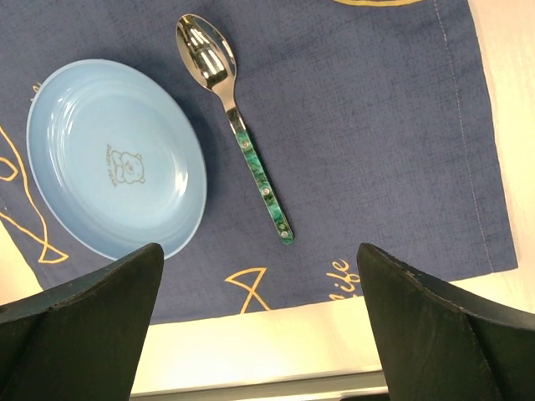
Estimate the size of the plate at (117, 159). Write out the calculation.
Real size: about 19.7 cm
Opposite edges: (54, 72), (179, 250)
Size in the image = sqrt((179 - 54)^2 + (250 - 72)^2) = 218 px
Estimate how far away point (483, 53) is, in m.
0.23
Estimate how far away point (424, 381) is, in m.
0.09
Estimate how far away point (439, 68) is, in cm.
23.5
